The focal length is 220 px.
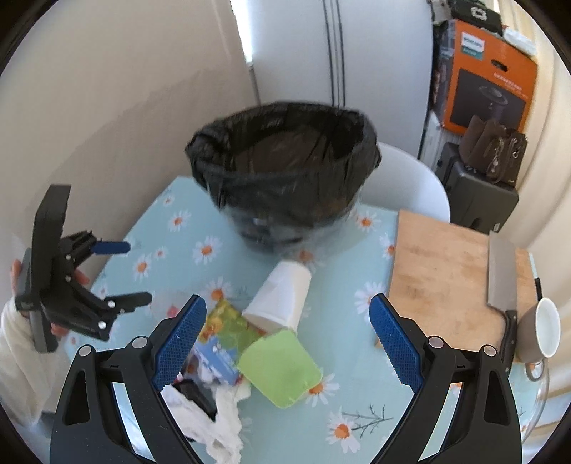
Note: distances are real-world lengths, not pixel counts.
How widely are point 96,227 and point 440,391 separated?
24.80 inches

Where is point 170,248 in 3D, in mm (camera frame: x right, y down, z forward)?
(-237, 23, 411)

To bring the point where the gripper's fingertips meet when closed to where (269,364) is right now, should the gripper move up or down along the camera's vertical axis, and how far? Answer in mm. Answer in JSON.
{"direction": "down", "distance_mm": 104}

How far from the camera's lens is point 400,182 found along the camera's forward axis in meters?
0.42

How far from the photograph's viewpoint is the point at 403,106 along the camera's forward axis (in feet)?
2.93

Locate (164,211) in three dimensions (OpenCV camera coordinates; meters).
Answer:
(-0.301, -0.065, 0.491)

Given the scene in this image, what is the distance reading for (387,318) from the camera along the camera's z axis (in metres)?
0.09

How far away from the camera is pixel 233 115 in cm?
32.6

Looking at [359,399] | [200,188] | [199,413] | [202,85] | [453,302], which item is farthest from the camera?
[202,85]

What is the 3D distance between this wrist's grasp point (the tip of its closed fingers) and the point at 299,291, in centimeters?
13.8

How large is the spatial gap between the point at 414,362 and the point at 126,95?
687 millimetres

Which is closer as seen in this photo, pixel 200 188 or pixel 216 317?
pixel 216 317

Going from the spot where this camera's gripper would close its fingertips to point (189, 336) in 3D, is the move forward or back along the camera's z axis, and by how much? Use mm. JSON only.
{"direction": "back", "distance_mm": 41}

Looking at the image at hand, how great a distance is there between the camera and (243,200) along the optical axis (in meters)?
0.22

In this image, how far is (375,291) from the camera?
30.1 cm

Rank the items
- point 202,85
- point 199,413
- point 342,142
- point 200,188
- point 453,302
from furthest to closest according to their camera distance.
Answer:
point 202,85, point 200,188, point 342,142, point 453,302, point 199,413

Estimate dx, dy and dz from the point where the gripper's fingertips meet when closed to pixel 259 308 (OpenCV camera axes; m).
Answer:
(-0.031, 0.049, 0.128)

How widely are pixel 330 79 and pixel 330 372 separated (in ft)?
4.10

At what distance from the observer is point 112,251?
22.6cm

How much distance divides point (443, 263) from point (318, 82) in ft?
3.70

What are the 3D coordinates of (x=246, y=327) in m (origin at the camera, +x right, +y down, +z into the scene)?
(-0.050, 0.116, 0.264)

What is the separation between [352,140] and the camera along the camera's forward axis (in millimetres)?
304

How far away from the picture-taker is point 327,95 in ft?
3.35

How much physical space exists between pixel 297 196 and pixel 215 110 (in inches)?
27.41

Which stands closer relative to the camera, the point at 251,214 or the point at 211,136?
the point at 251,214

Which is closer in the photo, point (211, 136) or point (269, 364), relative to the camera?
point (269, 364)

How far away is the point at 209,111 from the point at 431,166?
1057 millimetres
